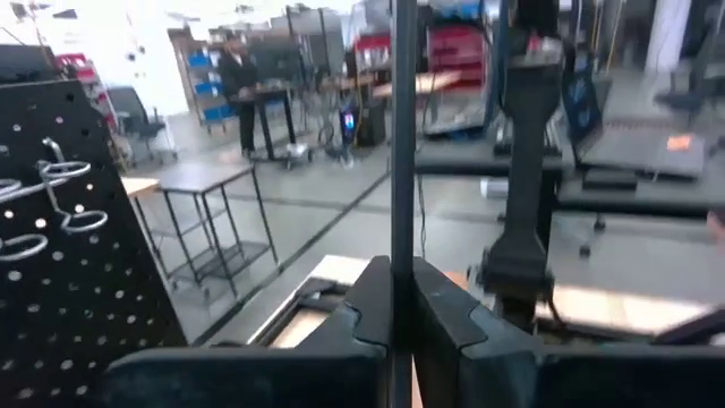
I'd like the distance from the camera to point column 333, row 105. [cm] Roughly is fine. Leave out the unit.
515
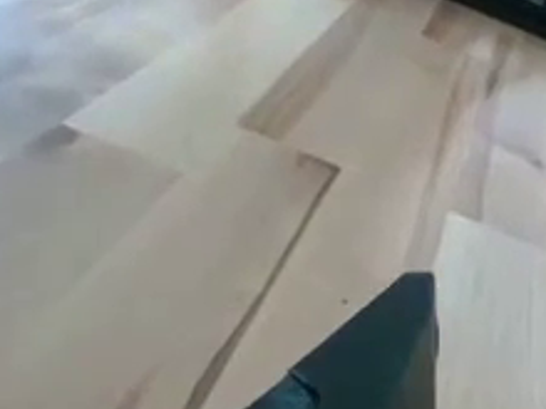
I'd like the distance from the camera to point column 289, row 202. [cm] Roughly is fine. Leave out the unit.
28
